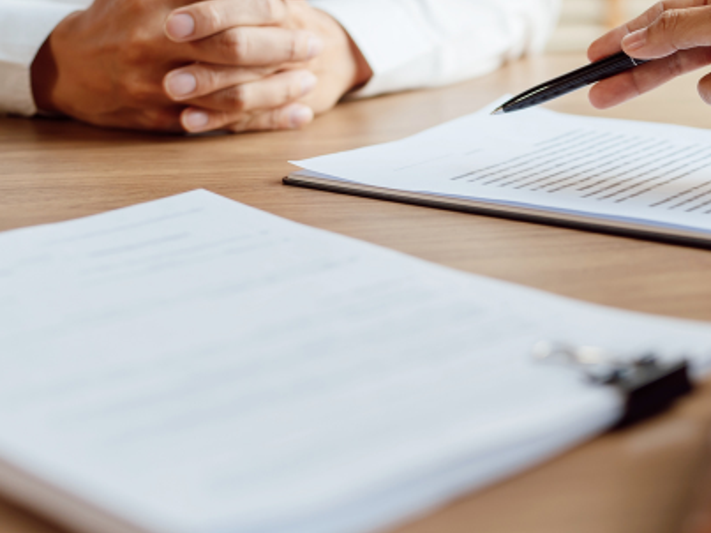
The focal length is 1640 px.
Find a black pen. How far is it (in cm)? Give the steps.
Location: (570, 82)
Edges: (493, 112), (648, 60)
Size in pixels = sqrt((648 - 493)^2 + (112 - 60)^2) = 163 px
Physical size: about 7.6 cm
Distance = focal length * physical size / size in pixels = 1640 * 7.6 / 163 = 76.5 cm
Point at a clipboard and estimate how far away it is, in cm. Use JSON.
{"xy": [643, 230], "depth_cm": 64.7}
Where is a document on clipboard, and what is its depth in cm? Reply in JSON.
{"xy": [678, 187], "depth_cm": 70.2}
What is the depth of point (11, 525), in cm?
45.5
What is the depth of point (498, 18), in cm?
101.9
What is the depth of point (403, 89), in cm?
95.7
